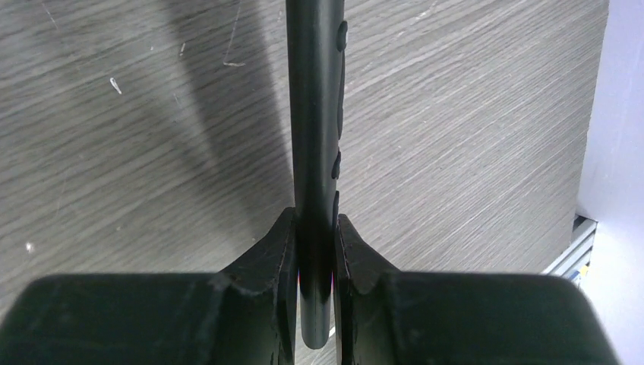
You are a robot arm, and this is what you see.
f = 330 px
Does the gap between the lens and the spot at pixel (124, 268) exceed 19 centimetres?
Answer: no
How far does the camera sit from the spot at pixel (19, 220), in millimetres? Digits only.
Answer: 110
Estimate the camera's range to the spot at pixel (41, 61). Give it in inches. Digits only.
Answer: 3.9
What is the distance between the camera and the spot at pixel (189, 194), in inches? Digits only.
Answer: 5.4
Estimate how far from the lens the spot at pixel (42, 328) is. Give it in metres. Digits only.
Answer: 0.031
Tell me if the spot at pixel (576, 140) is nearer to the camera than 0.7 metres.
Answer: yes
